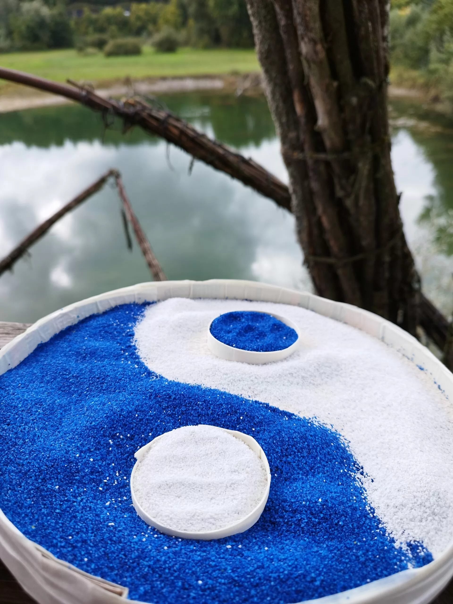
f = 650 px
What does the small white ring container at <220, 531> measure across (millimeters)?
~98 mm
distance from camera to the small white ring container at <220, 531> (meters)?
~0.461 m
